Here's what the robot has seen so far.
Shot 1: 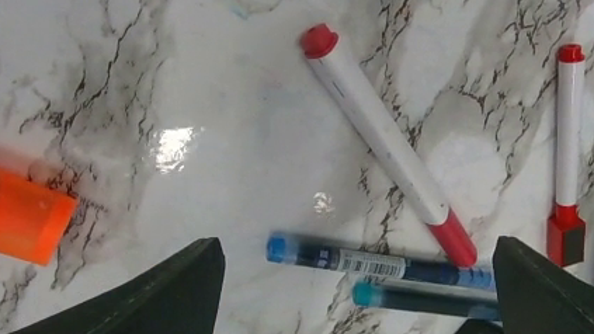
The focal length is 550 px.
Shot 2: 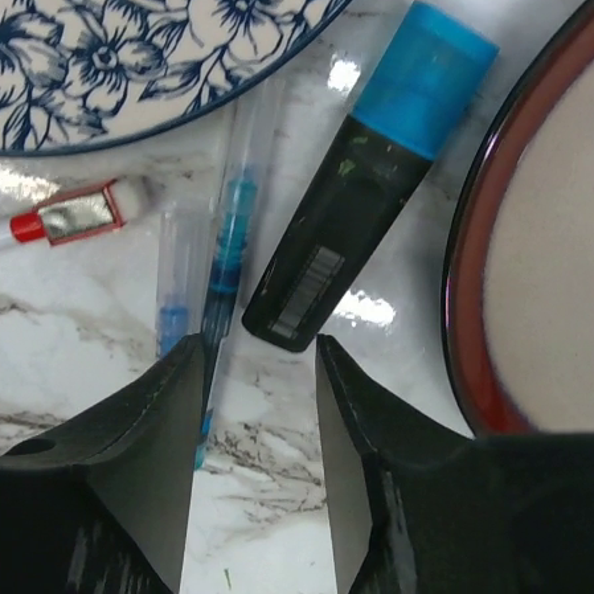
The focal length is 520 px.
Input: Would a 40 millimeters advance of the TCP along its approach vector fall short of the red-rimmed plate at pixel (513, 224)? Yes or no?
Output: No
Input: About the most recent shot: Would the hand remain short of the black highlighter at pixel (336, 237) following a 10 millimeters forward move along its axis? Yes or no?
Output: Yes
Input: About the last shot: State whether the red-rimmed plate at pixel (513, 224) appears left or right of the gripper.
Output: right
